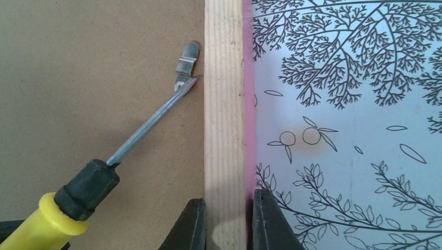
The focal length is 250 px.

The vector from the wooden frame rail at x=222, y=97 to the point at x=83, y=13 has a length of 4in.
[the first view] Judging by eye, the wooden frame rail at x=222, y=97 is 4in from the camera.
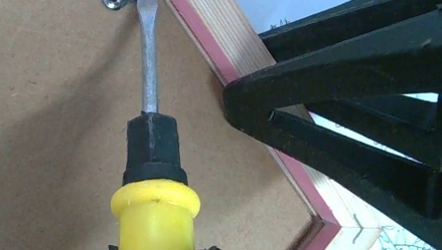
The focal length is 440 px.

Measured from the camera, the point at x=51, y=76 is 5in away.
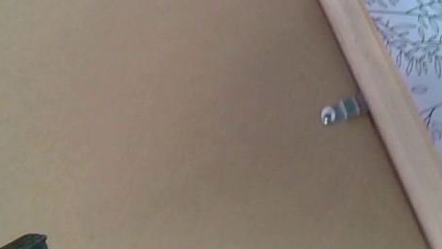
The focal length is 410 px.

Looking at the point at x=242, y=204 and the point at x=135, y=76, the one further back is the point at x=135, y=76.
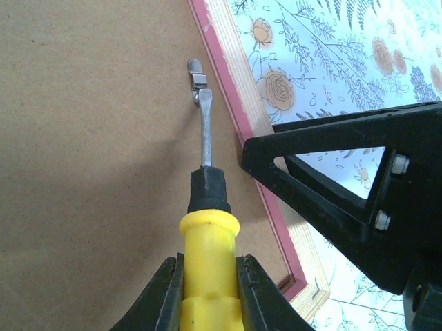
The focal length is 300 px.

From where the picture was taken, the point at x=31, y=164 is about 4in away.
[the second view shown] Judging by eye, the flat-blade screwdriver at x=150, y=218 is 3in from the camera.
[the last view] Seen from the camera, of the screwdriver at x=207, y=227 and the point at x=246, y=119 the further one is the point at x=246, y=119.
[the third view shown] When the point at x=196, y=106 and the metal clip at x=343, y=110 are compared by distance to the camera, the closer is the metal clip at x=343, y=110.
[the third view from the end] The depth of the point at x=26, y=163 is 4in.
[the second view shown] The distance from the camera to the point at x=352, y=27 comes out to 5in.
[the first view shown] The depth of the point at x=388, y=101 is 4in.
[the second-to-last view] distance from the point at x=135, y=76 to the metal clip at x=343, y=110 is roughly 4in
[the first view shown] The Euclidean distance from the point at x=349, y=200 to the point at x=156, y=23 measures 4in.
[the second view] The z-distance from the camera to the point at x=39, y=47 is 5in.
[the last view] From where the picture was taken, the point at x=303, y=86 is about 8in away.
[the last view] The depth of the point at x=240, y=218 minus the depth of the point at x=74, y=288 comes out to 2in.
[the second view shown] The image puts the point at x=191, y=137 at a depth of 6in.
